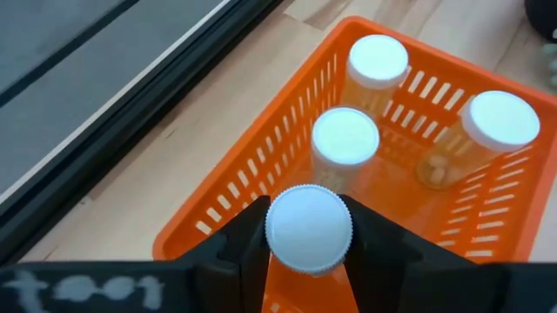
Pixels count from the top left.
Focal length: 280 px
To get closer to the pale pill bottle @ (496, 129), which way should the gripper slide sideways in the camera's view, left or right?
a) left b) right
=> b
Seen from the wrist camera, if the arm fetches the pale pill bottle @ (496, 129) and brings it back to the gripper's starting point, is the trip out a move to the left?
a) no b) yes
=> a
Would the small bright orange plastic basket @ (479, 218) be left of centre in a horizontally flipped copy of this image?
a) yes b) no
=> a
